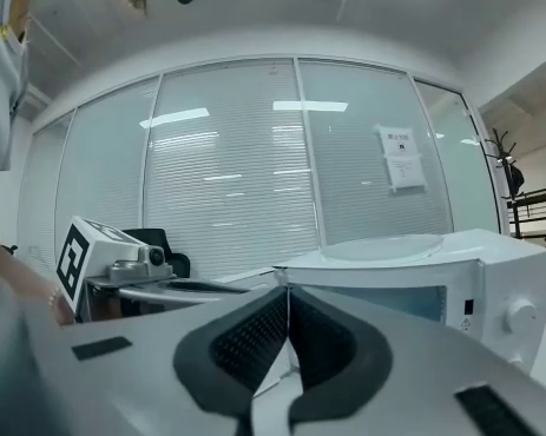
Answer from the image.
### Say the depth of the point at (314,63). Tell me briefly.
About 106.3 cm from the camera.

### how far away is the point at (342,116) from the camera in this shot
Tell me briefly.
Around 102.5 cm.

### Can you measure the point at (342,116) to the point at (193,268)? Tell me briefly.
That's roughly 132.6 cm.

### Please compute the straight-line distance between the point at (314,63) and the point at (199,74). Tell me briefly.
approx 88.9 cm

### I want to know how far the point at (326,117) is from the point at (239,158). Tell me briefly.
That's roughly 62.6 cm.

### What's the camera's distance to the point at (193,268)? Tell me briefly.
Looks like 96.7 cm.

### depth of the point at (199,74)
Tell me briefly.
The camera is 106.4 cm from the point at (199,74).

